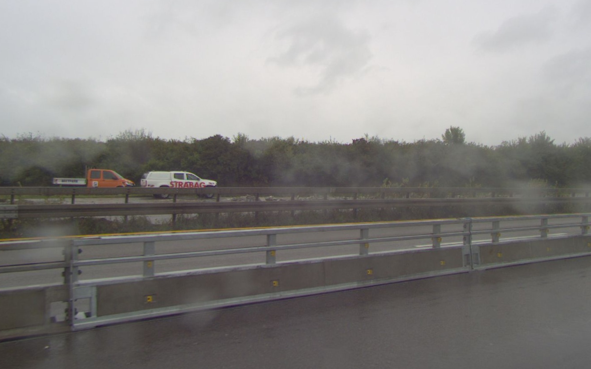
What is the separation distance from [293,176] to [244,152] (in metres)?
6.00

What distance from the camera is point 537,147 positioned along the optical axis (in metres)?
65.7

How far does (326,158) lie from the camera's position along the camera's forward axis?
46.8 metres

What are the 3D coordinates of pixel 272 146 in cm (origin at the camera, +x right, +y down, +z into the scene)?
(-248, -390, 4648)

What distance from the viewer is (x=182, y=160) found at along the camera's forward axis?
42.5 meters

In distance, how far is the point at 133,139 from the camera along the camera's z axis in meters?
45.9

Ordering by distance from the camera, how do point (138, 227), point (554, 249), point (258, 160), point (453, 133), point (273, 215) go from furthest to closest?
point (453, 133), point (258, 160), point (273, 215), point (138, 227), point (554, 249)

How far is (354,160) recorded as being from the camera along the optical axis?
4842cm

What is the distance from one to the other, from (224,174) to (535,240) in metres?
37.0

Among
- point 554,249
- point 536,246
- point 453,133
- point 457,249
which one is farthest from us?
point 453,133

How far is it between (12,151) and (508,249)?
4628cm

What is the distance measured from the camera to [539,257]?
8464 mm

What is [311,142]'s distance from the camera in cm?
5060

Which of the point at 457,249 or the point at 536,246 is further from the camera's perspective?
the point at 536,246

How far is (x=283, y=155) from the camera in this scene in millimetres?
46406

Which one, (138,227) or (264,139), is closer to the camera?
(138,227)

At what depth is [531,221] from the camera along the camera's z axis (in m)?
8.61

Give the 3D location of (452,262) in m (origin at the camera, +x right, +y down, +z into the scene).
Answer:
(2.47, 1.19, 7.04)

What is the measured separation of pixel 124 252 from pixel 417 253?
201 inches

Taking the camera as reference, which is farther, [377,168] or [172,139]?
[377,168]

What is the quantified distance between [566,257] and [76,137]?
46056mm

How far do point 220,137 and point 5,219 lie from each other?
117 ft

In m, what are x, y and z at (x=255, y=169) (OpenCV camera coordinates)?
(-4.29, -1.52, 46.63)
